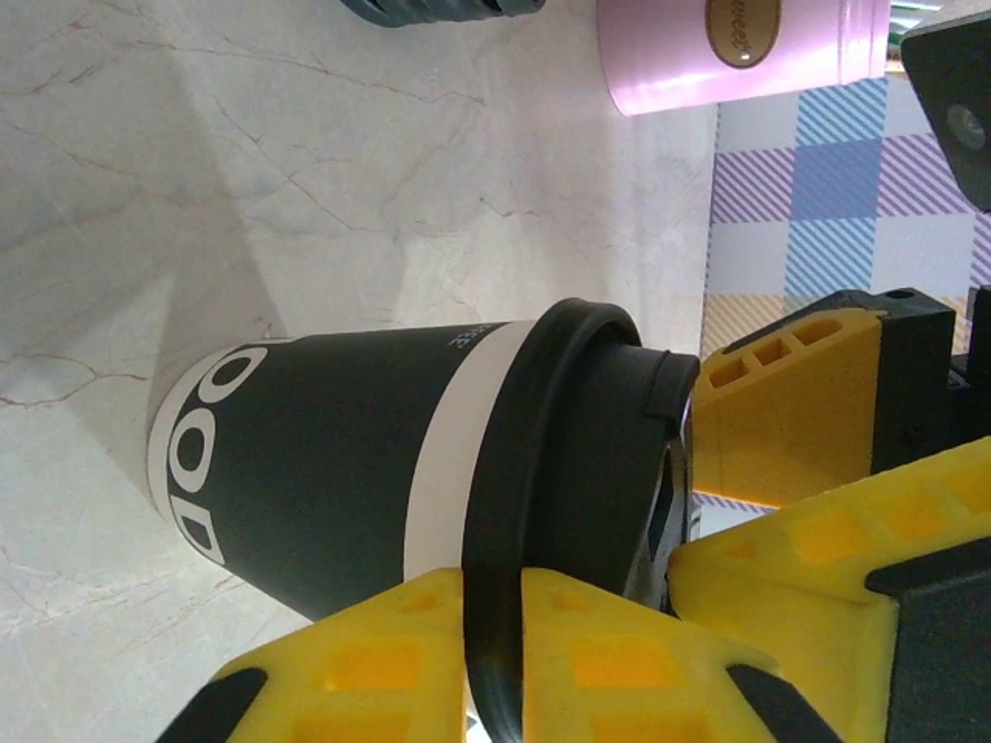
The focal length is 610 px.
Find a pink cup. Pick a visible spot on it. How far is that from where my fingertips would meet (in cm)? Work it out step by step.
Where the fingertips would meet: at (491, 603), depth ≈ 9.3 cm
Pink cup: at (744, 54), depth ≈ 35.0 cm
Forward = object depth - fingertip depth = 35.0 - 9.3 = 25.7 cm
Right of the fingertips ≈ 14.9 cm
Down from the fingertips ≈ -22.1 cm
Distance = √(forward² + right² + down²) = √(25.7² + 14.9² + (-22.1)²) = 37.0 cm
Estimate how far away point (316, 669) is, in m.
0.06
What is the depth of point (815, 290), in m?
0.70
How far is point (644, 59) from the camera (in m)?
0.38
